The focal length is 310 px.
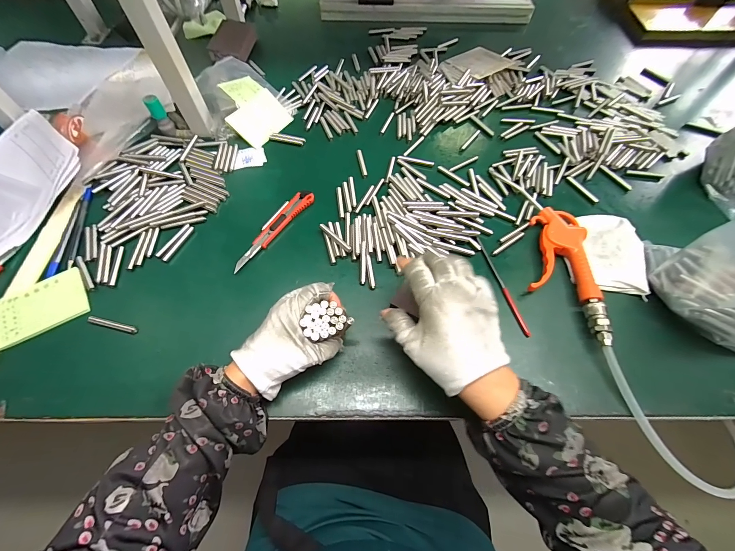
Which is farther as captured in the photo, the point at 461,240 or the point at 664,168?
the point at 664,168

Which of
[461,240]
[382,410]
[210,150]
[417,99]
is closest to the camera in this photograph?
[382,410]

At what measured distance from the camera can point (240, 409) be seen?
278 millimetres

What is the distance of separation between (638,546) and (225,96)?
719 millimetres

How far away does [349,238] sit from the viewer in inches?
16.61

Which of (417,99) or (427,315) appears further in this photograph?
(417,99)

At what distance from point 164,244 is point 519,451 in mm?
467

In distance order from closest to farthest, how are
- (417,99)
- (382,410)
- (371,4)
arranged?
1. (382,410)
2. (417,99)
3. (371,4)

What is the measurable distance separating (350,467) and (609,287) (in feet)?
1.485

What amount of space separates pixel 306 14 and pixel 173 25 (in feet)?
0.996

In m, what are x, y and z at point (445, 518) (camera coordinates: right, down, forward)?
(0.102, 0.318, 0.405)

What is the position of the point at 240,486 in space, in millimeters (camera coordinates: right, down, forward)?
(-186, 308, 453)

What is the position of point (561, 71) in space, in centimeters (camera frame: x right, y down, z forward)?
(39.7, -41.8, 63.6)

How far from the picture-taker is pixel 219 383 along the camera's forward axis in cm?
28.3

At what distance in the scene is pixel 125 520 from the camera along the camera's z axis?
223 millimetres

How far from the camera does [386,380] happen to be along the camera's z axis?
13.35 inches

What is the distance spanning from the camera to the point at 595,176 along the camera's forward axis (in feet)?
1.637

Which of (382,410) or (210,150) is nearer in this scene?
(382,410)

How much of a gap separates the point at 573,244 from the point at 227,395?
17.21 inches

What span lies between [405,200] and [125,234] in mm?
391

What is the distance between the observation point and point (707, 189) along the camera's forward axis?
492mm

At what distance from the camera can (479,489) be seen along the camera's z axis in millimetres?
477

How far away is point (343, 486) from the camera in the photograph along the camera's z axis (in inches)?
18.37
